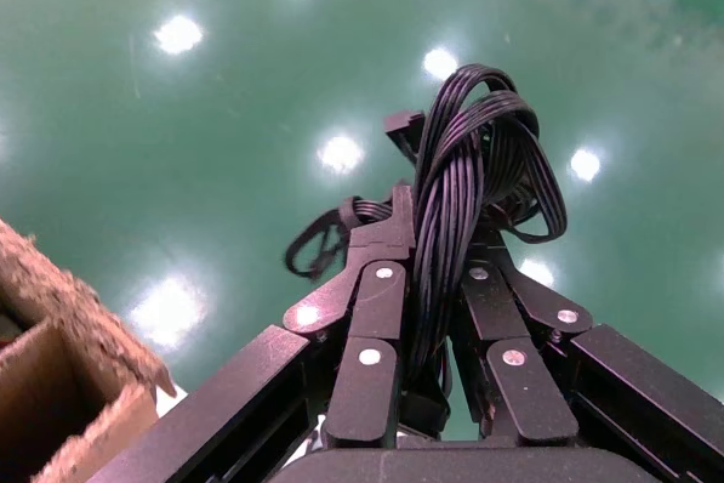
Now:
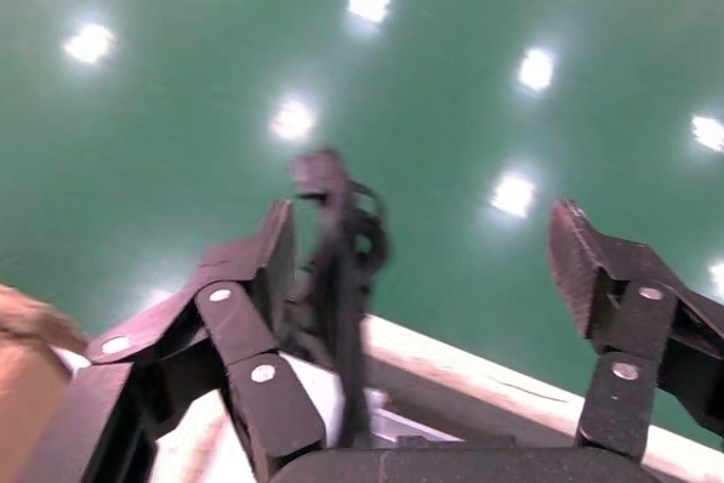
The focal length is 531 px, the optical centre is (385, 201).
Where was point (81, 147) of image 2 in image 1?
[153, 155]
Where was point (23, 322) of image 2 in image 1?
[149, 372]
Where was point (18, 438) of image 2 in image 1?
[121, 447]
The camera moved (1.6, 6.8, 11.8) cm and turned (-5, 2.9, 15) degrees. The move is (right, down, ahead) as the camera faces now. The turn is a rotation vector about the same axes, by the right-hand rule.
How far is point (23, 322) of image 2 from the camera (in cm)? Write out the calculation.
Same point in image 1: (149, 372)
Lens distortion: small
Without the rotation = (149, 372) rotated by (5, -2.9, -15) degrees = (170, 383)
Shift in x = 170 - 23 = 147 px
Pixels from centre = 170 - 385 = -215 px
Depth = (focal length * move right - pixels from centre * move ahead) / shift = (531 * 1.6 - (-215) * 11.8) / 147 = (849.6 - (-2537)) / 147 = 3386.6 / 147 = 23.0 cm
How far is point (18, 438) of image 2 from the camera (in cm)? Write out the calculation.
Same point in image 1: (121, 447)
Lens distortion: small
Without the rotation = (121, 447) rotated by (5, -2.9, -15) degrees = (165, 459)
Shift in x = 165 - 18 = 147 px
Pixels from centre = 165 - 385 = -220 px
Depth = (focal length * move right - pixels from centre * move ahead) / shift = (531 * 1.6 - (-220) * 11.8) / 147 = (849.6 - (-2596)) / 147 = 3445.6 / 147 = 23.4 cm
